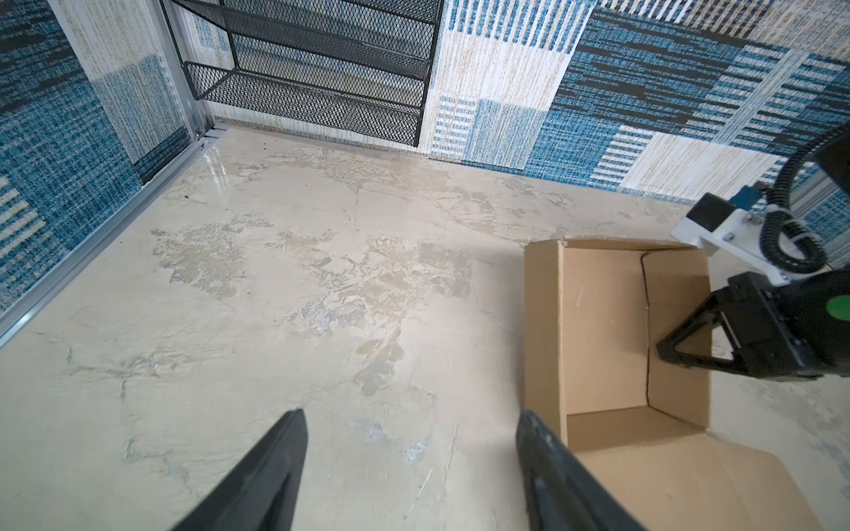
Find the left/right offset of the box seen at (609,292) relative to the tips of the gripper. Measure in m.
right 0.215 meters
If we only count the gripper's forward direction, how far is the box from the fingertips? Measure in m.
0.199 meters
